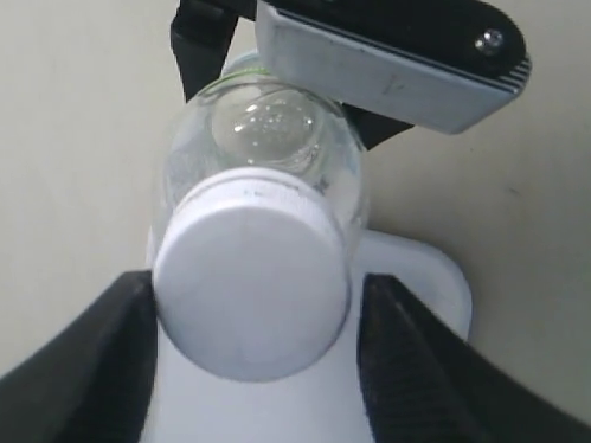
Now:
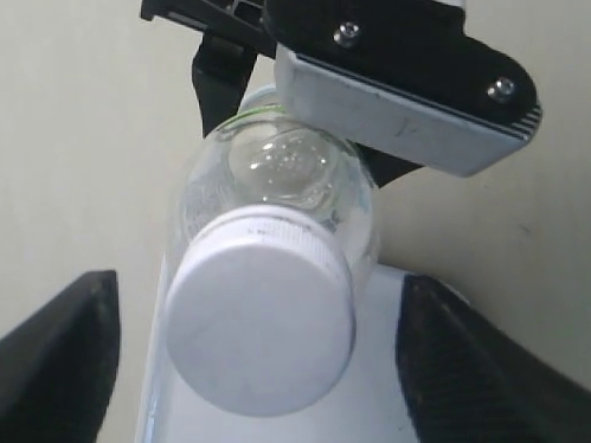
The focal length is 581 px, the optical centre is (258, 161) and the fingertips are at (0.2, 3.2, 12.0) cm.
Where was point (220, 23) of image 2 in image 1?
out of view
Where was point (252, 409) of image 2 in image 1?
[246, 373]
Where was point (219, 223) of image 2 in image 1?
[207, 185]
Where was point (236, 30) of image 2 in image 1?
out of view
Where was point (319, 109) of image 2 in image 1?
[302, 67]
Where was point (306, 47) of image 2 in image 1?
[287, 2]
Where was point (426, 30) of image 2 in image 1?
out of view
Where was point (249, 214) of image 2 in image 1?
[238, 177]
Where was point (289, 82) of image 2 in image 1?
[271, 39]
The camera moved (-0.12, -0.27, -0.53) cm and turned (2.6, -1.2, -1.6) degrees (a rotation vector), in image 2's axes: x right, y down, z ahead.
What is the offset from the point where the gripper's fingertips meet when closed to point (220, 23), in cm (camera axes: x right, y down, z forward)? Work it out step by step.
Same point in image 1: out of view, so can't triangulate
Estimated depth ≈ 22.9 cm
Right of the camera = (x − centre x) × depth / focal length = (220 − 258) × 22.9 / 581 = -1.5 cm
Down from the camera = (y − centre y) × depth / focal length = (23 − 161) × 22.9 / 581 = -5.4 cm
Offset = (right, down, depth) − fingertips = (-1.5, -5.4, 22.9) − (0.2, 3.2, 12.0) = (-1.7, -8.6, 10.9) cm
Between the fingers? no
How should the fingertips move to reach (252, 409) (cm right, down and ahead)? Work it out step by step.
Same point in image 1: (246, 373)
Lens distortion: small
With the camera's turn undone = (246, 373) rotated by (-2.6, 1.2, 1.6) degrees = (252, 403)
Disparity in y = 403 − 409 = -6 px, too small to triangulate
Estimated depth ≈ 11.3 cm
Right of the camera = (x − centre x) × depth / focal length = (252 − 258) × 11.3 / 581 = -0.1 cm
Down from the camera = (y − centre y) × depth / focal length = (409 − 161) × 11.3 / 581 = 4.8 cm
Offset = (right, down, depth) − fingertips = (-0.1, 4.8, 11.3) − (0.2, 3.2, 12.0) = (-0.3, 1.6, -0.7) cm
Between the fingers? maybe
